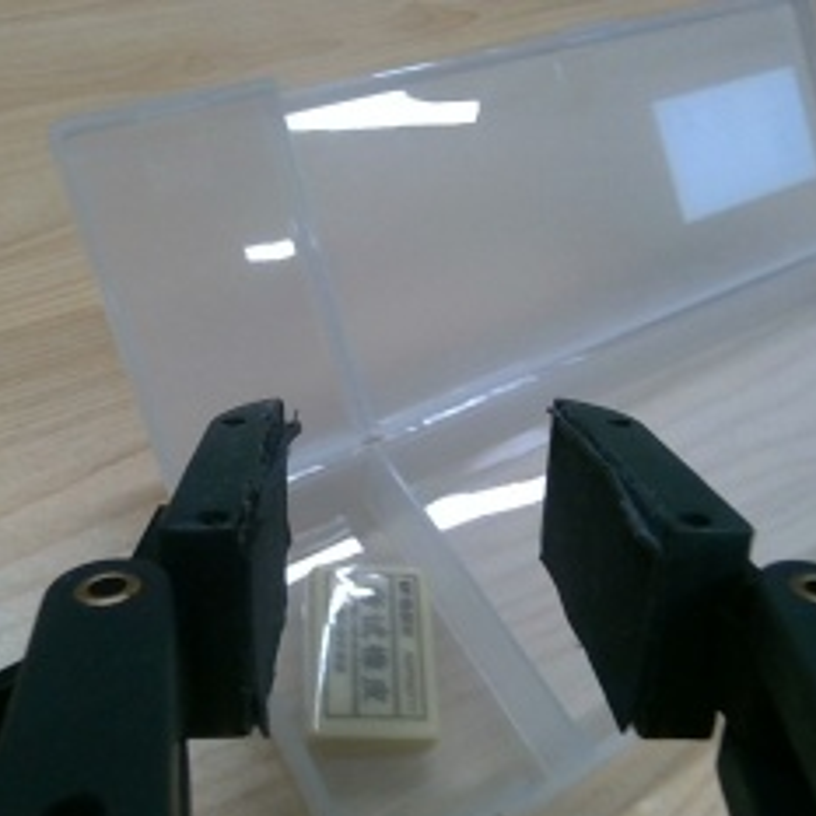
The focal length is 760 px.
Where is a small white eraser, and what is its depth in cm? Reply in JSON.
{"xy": [372, 649], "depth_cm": 14.3}
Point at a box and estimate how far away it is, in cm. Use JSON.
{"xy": [429, 246], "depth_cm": 16.5}
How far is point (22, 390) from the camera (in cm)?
18.1
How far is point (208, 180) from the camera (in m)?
0.139
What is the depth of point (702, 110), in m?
0.199
